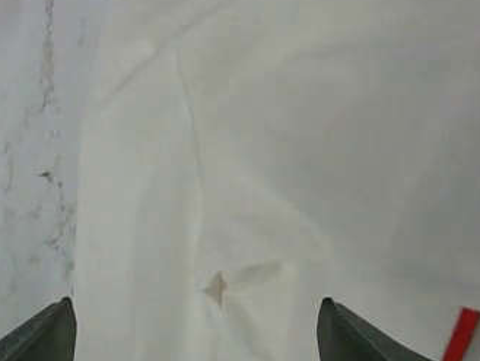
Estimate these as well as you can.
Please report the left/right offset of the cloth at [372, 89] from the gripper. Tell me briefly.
Close to 6.8 cm right.

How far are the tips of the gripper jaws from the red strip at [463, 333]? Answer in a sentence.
The gap is 10.4 cm.

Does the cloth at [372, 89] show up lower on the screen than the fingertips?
No.

